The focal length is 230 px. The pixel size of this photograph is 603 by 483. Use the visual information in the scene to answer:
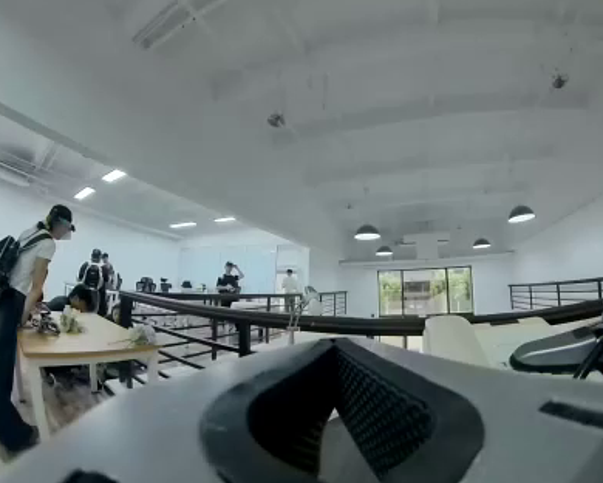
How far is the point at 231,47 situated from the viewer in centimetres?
212.9

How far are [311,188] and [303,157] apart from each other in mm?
964

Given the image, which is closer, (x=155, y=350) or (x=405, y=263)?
(x=155, y=350)

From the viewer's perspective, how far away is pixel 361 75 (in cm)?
251.3

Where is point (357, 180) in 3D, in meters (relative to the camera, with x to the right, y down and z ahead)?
(1.189, -1.302, 4.758)

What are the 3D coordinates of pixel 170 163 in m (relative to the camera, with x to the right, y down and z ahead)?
(-1.545, -0.892, 2.510)

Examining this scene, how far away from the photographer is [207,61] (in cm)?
229.3

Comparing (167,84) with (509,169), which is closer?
(167,84)

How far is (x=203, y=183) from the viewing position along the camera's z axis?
2969 millimetres

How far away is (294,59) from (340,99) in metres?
0.930

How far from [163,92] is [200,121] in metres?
0.614

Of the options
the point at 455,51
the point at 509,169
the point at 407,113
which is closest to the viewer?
the point at 455,51

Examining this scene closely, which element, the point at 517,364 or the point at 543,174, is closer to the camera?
the point at 517,364

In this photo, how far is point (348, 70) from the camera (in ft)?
8.124

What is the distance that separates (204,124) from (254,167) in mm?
1121

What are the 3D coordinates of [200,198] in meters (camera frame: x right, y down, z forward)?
(-1.355, -0.553, 2.998)

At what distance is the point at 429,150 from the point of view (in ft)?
12.307

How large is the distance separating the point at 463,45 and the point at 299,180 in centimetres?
373.4

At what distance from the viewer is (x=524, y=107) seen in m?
2.310

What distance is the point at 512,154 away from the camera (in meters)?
3.307

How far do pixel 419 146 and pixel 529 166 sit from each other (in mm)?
2625

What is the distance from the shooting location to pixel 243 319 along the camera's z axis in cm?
132.0

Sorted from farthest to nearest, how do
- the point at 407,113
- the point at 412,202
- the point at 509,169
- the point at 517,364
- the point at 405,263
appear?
the point at 405,263 > the point at 412,202 > the point at 509,169 > the point at 407,113 > the point at 517,364
